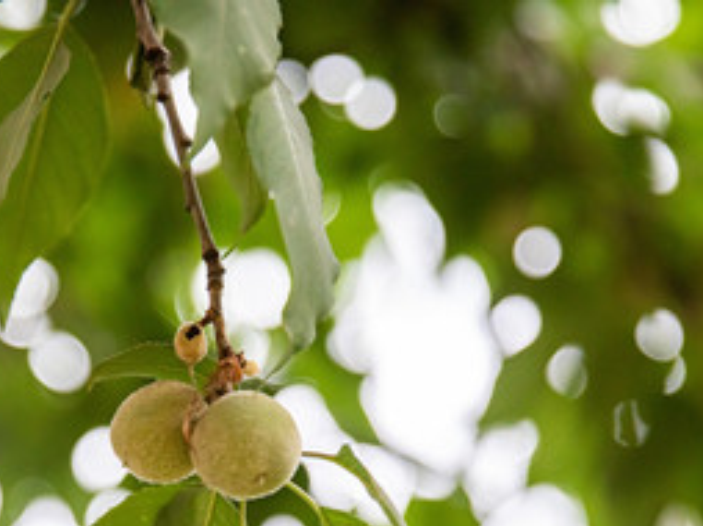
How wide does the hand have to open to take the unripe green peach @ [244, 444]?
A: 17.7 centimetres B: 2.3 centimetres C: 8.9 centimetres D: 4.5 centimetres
B
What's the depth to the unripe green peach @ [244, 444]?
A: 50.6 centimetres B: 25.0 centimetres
A
